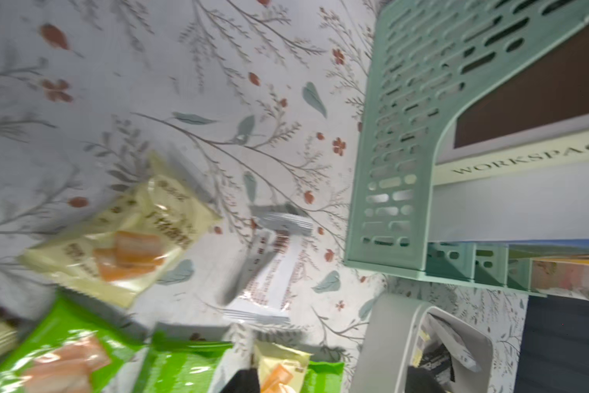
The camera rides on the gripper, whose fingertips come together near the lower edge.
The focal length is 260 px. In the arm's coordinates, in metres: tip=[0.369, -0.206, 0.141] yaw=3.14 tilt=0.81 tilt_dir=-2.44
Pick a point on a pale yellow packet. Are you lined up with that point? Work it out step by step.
Pale yellow packet: at (280, 364)
Where the gripper would land if lowered straight down: (220, 310)
Gap right in the picture ≈ 0.039 m
Gap up in the picture ≈ -0.043 m
Picture right, in the arm's axes = (cos(yaw), sin(yaw)) = (cos(3.14), sin(3.14)) = (-1.000, 0.002)
Picture up, in the arm's axes = (-sin(yaw), cos(yaw)) = (-0.002, -1.000)
Move = gap right × picture right + gap up × picture up = 0.039 × (-1.000, 0.002) + (-0.043) × (-0.002, -1.000) = (-0.039, 0.043) m
New position = tip + move = (0.369, -0.206) + (-0.039, 0.043) = (0.330, -0.163) m
Distance to move = √((-0.039)² + 0.043²) = 0.058 m
Lined up (within 0.02 m)? 0.058 ≥ 0.02, so no
